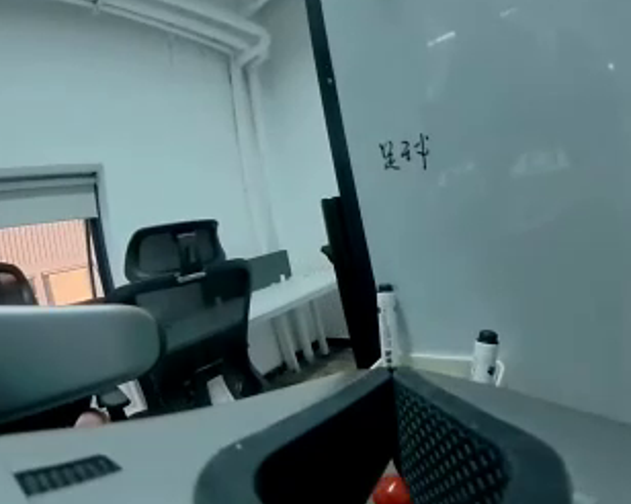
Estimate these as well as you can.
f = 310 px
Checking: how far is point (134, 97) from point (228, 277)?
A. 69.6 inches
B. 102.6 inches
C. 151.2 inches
A.
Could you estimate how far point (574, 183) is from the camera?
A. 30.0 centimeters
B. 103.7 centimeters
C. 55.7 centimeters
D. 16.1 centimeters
D.
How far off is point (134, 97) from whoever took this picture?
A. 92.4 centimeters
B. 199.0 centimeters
B.
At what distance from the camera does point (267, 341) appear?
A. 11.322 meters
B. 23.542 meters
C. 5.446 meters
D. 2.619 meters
D.
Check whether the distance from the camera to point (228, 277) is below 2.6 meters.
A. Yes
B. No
A.
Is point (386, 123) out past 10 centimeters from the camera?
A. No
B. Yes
B.
